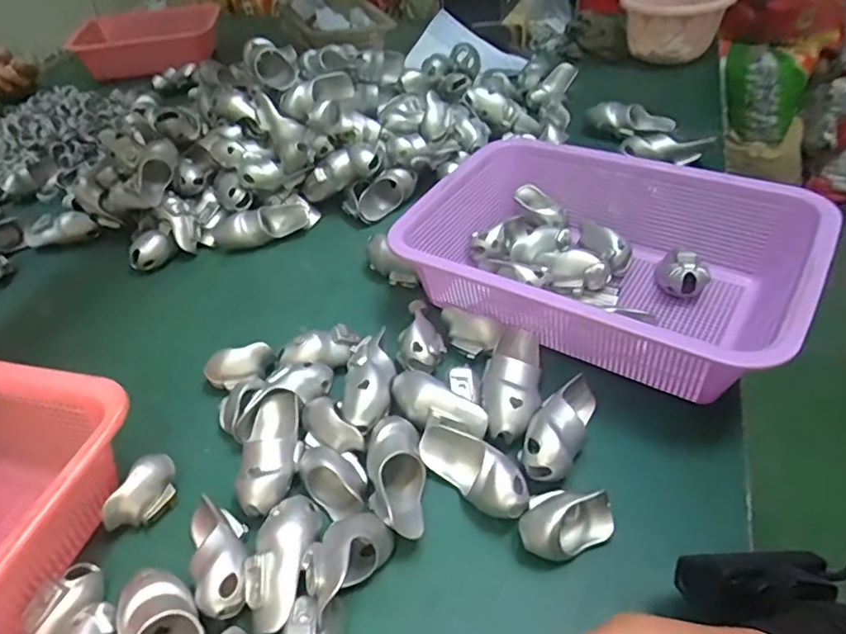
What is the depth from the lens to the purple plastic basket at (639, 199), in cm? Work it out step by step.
Edge pixels: (402, 213), (802, 347)
Physical size parallel to the image plane ≈ 36.0 cm
Apparent size = sqrt((802 - 402)^2 + (347 - 213)^2) = 422 px
Focal length ≈ 590 px
Distance = focal length * physical size / apparent size = 590 * 36.0 / 422 = 50.3 cm
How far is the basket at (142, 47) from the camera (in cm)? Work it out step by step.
Edge pixels: (65, 48), (217, 26)
Physical size parallel to the image plane ≈ 28.6 cm
Apparent size = sqrt((217 - 65)^2 + (48 - 26)^2) = 154 px
Distance = focal length * physical size / apparent size = 590 * 28.6 / 154 = 109.6 cm
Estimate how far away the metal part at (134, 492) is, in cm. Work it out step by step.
Edge pixels: (166, 454), (107, 531)
Physical size parallel to the image plane ≈ 6.7 cm
Apparent size = sqrt((166 - 107)^2 + (531 - 454)^2) = 97 px
Distance = focal length * physical size / apparent size = 590 * 6.7 / 97 = 40.8 cm
